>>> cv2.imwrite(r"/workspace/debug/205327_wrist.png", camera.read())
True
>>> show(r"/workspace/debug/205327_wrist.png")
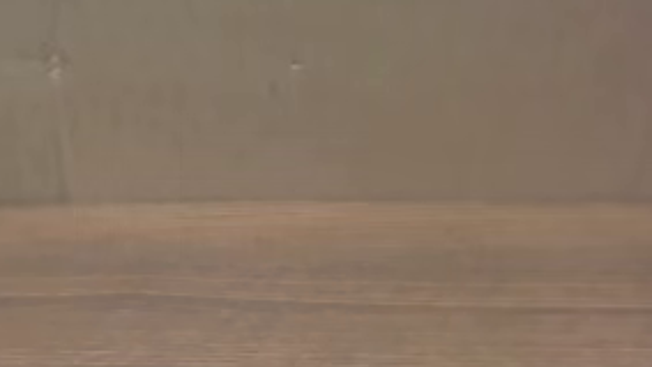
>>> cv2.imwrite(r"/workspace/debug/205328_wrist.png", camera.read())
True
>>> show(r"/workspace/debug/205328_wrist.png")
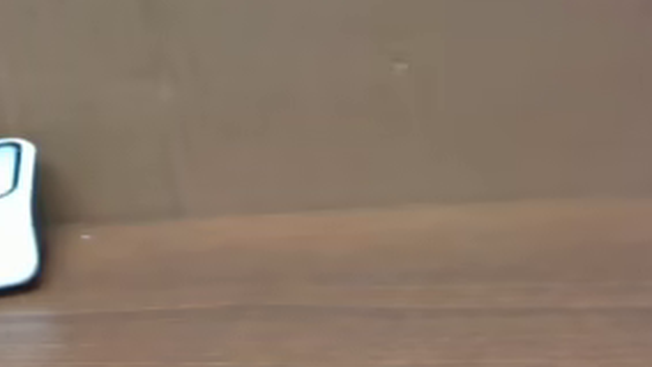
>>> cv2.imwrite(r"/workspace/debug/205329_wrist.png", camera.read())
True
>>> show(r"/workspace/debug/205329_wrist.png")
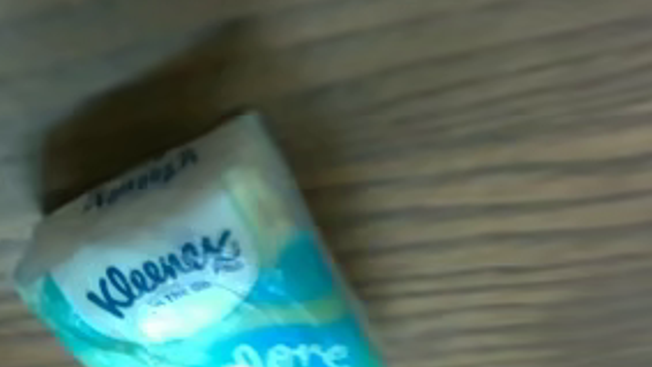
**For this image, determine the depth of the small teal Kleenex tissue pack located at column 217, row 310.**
roughly 13.3 centimeters

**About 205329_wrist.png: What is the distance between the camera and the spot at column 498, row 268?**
roughly 18.2 centimeters

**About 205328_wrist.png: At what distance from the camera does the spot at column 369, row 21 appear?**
roughly 57.5 centimeters

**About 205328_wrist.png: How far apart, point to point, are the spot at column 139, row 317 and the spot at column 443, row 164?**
roughly 27.1 centimeters

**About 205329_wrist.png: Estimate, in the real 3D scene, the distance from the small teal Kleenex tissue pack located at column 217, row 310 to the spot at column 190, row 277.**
roughly 0.8 centimeters

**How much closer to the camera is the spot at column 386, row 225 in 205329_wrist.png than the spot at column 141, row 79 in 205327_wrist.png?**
41.4 centimeters

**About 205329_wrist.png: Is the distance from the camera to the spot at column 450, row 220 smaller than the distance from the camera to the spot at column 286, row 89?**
no

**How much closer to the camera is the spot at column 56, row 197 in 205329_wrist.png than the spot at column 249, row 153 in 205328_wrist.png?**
47.0 centimeters

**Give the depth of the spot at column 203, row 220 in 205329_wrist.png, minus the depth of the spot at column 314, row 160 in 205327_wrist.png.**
-48.9 centimeters

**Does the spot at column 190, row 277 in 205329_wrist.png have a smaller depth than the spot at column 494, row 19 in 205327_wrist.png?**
yes

